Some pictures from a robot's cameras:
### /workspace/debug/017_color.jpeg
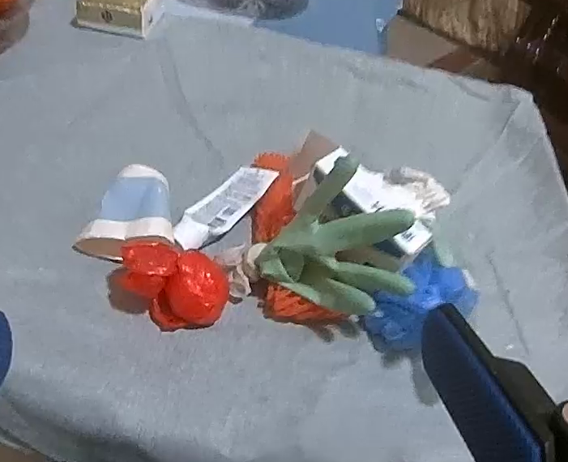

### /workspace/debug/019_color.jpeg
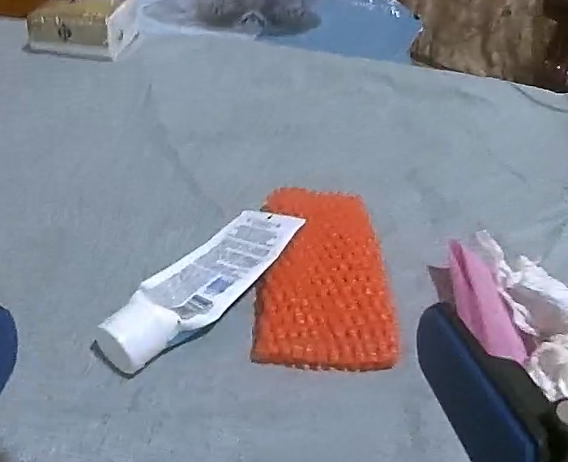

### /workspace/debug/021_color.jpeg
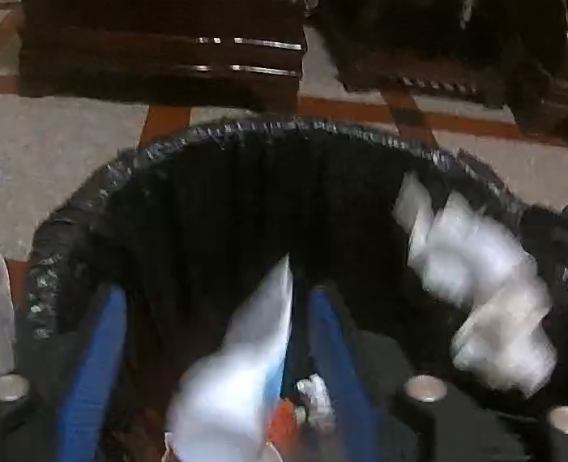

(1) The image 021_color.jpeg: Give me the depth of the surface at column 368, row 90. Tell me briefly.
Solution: I'd say 160.4 cm.
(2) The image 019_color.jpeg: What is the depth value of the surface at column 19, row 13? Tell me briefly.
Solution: About 107.8 cm from the camera.
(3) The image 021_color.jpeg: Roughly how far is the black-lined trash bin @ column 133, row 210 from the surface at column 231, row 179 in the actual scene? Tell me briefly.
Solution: The distance is about 8.6 cm.
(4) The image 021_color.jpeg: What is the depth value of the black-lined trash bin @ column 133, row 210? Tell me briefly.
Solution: Maybe 30.1 cm.
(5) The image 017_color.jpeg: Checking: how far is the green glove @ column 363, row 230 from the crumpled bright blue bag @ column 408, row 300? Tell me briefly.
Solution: ~6.8 cm
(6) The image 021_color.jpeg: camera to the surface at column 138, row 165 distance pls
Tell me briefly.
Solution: Its depth is about 30.5 cm.
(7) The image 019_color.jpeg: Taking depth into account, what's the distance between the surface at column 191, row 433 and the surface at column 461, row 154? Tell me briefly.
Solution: Just about 33.9 cm.
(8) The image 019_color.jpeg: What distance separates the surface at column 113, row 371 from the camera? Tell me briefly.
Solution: Estimated at 22.2 cm.
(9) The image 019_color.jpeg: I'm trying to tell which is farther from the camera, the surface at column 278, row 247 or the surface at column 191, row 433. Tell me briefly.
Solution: That's the surface at column 278, row 247.
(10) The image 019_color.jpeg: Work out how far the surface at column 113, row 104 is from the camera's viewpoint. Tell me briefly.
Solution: Maybe 43.3 cm.
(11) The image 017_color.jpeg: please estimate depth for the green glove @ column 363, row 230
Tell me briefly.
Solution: About 35.3 cm from the camera.
